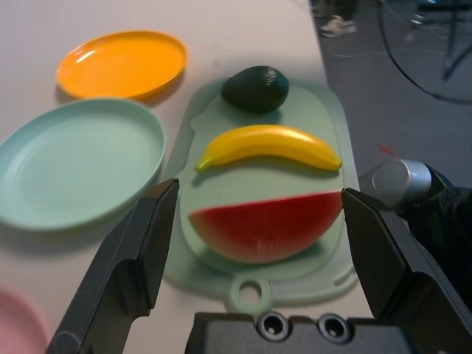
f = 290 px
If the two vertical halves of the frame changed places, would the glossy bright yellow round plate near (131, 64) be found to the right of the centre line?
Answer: yes
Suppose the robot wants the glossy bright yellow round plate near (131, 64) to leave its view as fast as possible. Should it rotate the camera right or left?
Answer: right
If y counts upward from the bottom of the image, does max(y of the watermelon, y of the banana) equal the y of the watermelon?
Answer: no
